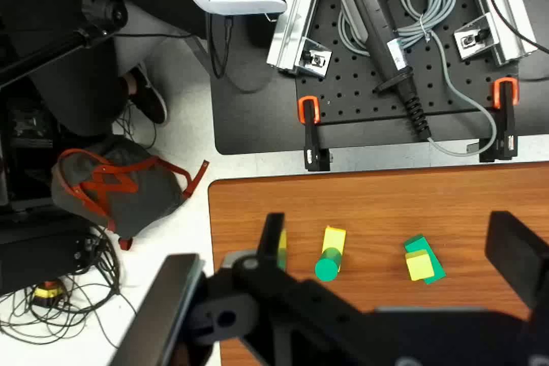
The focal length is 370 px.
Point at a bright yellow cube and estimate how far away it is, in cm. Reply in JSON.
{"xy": [419, 262], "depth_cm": 48.6}
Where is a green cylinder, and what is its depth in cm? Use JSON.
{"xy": [328, 265], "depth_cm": 49.2}
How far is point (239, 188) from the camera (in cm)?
58.1
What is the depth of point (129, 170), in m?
1.194
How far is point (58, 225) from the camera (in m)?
1.324
